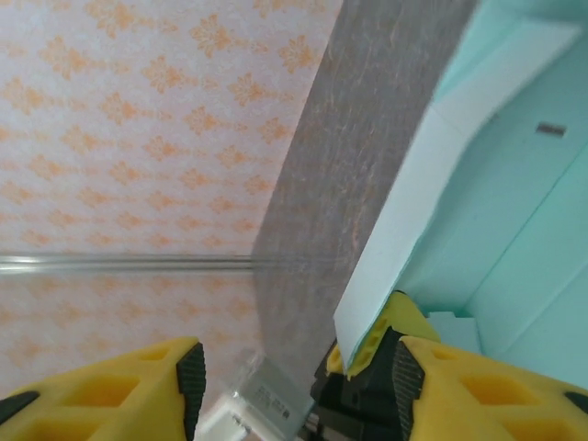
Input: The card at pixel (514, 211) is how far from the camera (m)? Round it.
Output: 0.21 m
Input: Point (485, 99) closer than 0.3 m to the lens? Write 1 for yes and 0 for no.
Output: 1
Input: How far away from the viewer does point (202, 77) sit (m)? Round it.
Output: 0.53 m
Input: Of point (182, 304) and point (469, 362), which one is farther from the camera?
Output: point (182, 304)
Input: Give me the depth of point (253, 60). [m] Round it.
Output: 0.52 m
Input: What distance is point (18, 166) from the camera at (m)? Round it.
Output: 0.60 m
